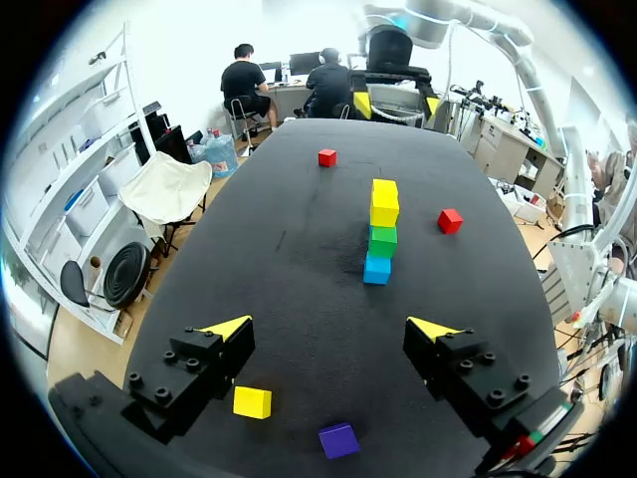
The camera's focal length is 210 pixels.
> Roughly how much farther back than the loose yellow cube @ (251, 401) is point (236, 128)?
230.7 cm.
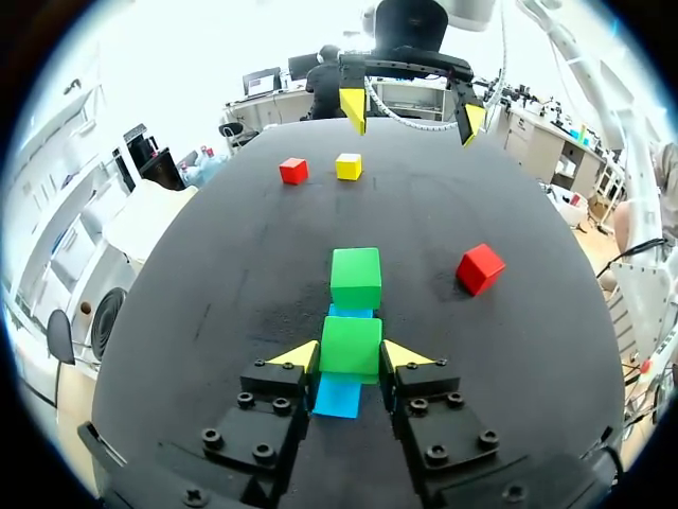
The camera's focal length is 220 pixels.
> Roughly how much farther back than point (333, 375) is point (405, 249)?
12.2 cm.
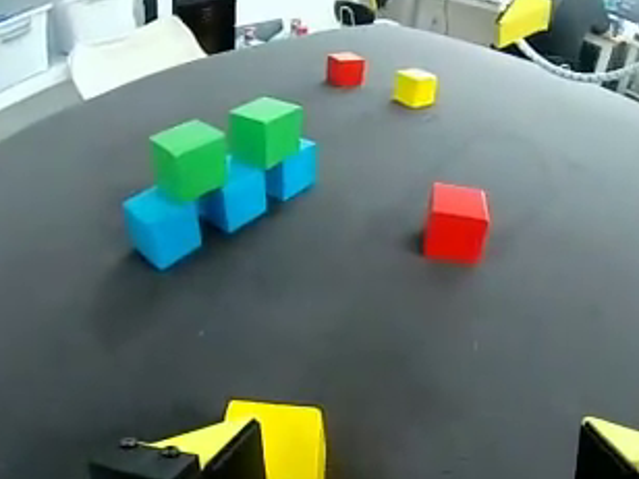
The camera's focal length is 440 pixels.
> Roughly how much farther back than point (146, 339) is point (432, 229)?
3.2 cm.
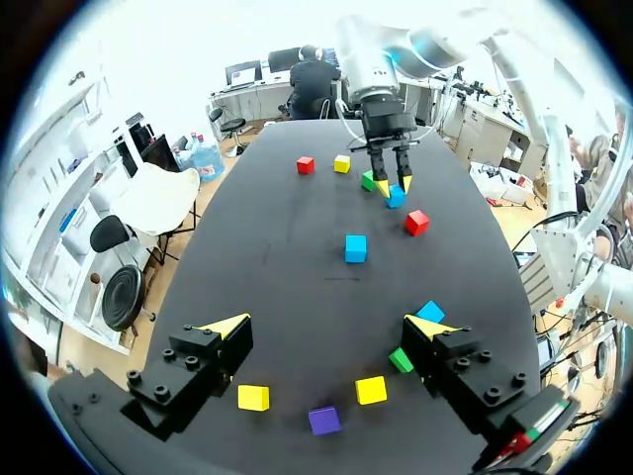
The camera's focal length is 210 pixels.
> Roughly how much farther back than point (311, 368) is point (231, 276)?
8.6 cm.
